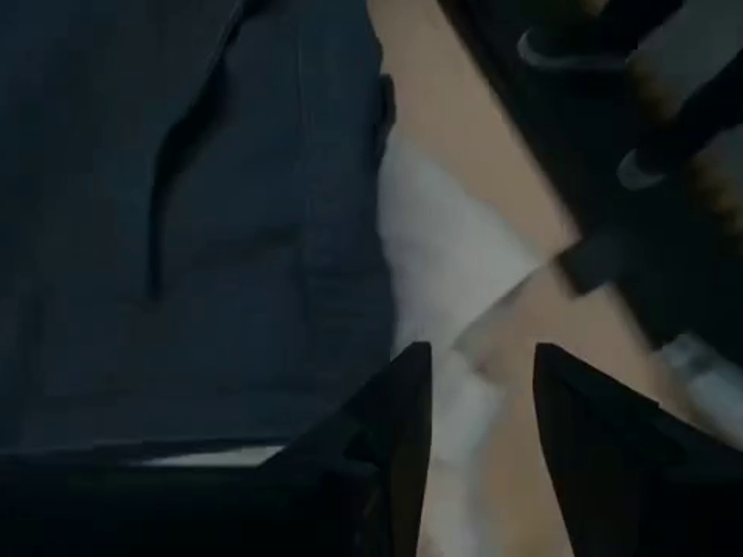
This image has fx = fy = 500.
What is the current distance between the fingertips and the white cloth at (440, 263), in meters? 0.158m
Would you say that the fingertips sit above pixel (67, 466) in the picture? yes
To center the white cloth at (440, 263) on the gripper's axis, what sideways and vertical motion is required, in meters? left: 0.012m and down: 0.025m
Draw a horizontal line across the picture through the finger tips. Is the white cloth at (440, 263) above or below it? above
